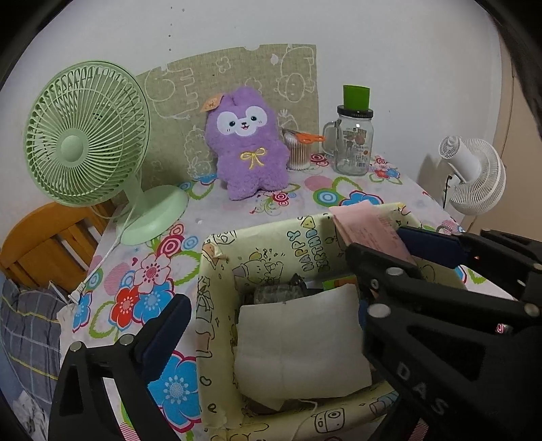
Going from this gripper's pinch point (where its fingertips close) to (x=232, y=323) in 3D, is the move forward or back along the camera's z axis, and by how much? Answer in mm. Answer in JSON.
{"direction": "forward", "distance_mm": 33}

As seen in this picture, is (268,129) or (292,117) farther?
(292,117)

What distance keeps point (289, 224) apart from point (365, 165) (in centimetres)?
29.9

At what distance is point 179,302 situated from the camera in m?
0.10

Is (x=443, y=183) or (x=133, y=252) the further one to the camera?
(x=443, y=183)

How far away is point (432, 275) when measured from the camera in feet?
0.44

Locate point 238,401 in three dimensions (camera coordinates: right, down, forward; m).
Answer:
(-0.023, 0.108, 0.105)

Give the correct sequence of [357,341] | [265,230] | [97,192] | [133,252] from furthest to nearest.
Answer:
1. [133,252]
2. [97,192]
3. [265,230]
4. [357,341]

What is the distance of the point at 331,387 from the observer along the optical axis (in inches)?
3.90

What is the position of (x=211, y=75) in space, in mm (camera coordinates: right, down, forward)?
(-125, -324, 312)

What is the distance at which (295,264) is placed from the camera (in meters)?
0.20

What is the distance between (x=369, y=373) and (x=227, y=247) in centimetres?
14.4

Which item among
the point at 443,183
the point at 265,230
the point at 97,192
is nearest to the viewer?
the point at 265,230

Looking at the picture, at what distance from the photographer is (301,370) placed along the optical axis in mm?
107

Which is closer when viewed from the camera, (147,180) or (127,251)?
(127,251)

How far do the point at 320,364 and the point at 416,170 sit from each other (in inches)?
30.48

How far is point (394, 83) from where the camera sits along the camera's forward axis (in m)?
0.38

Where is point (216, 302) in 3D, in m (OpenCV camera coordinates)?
(-0.041, 0.048, 0.143)

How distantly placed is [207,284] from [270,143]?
28.4 centimetres

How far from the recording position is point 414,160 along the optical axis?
0.57 meters

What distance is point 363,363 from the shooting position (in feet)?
0.33

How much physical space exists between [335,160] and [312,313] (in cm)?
35.4

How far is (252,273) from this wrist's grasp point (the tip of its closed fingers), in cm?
7.1

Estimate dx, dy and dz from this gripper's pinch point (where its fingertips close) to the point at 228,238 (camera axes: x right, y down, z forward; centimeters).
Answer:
(-3.6, -3.4, 3.8)

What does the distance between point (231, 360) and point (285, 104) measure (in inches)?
18.39

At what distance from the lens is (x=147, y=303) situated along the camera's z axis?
234 mm

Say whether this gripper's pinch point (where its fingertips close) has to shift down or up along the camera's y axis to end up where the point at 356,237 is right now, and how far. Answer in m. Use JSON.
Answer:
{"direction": "up", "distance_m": 0.034}
